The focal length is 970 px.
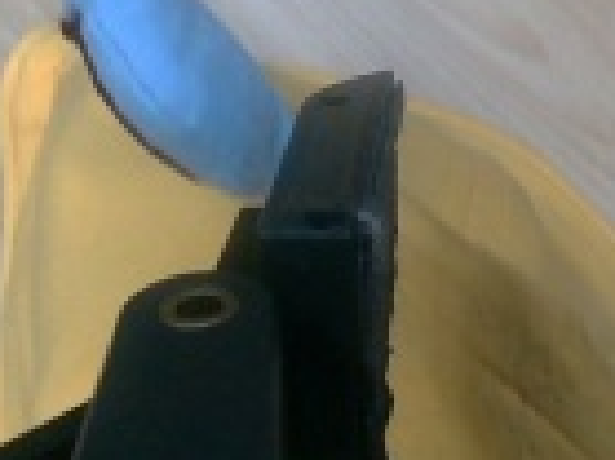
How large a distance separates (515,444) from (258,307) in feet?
0.578

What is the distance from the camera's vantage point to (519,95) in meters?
0.278

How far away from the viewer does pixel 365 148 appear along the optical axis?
0.089 metres

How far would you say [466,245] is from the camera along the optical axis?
247mm

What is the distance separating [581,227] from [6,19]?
168 mm

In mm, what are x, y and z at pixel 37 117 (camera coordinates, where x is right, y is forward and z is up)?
(-66, 248, 29)

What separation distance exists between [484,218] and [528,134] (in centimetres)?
3.9

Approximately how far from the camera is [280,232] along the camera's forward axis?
77 mm

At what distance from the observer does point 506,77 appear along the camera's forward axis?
0.279 m

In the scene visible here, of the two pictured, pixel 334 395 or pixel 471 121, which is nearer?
pixel 334 395

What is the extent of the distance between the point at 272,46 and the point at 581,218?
0.329 ft

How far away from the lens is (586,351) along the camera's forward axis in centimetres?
24.5

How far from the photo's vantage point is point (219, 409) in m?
0.063

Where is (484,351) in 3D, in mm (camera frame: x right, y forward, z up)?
(44, 241, -30)

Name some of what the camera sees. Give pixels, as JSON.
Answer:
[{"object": "blue ear", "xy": [170, 86]}, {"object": "cap", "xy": [86, 249]}]

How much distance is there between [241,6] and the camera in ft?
0.911
